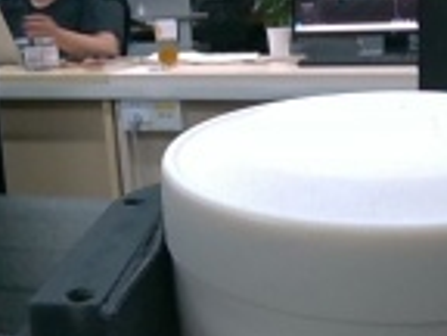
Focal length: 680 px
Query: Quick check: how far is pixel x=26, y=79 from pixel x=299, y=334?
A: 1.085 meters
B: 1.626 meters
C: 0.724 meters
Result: B: 1.626 meters
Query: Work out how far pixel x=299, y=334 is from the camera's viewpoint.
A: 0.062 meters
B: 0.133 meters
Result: A: 0.062 meters
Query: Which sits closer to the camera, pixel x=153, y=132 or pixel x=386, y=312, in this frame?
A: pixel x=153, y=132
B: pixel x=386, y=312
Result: B: pixel x=386, y=312
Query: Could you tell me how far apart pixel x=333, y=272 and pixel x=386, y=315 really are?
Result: 0.006 meters
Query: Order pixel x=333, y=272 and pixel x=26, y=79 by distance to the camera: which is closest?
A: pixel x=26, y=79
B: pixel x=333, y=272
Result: B: pixel x=333, y=272
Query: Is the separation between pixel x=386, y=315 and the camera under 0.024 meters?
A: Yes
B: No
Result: B: No
